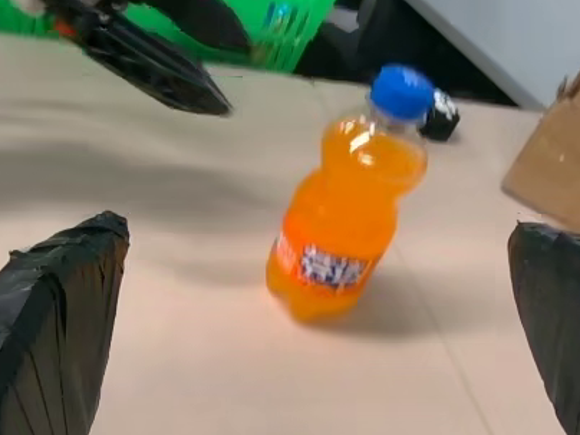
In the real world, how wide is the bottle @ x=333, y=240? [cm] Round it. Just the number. 5
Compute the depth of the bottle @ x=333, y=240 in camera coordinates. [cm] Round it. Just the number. 30
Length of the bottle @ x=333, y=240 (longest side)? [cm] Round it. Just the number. 15
